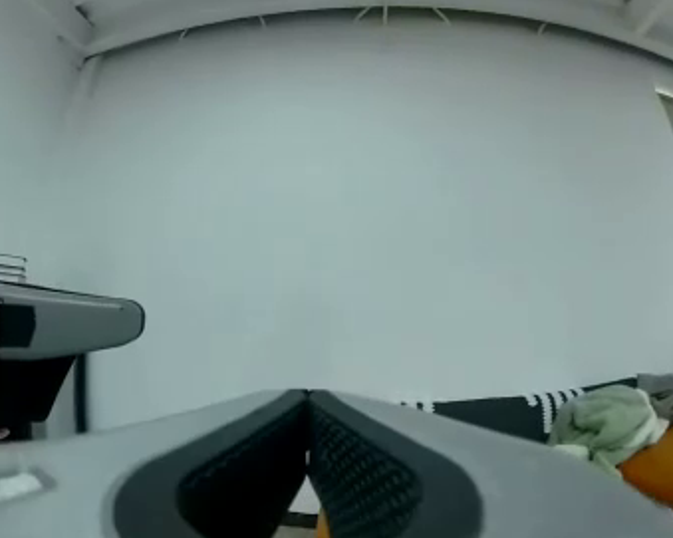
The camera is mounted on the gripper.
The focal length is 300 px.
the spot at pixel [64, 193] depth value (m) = 1.33
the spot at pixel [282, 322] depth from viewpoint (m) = 1.23
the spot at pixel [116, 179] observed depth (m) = 1.33
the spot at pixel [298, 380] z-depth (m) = 1.21
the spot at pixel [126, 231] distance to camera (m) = 1.30
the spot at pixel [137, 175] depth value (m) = 1.33
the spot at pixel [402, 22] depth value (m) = 1.38
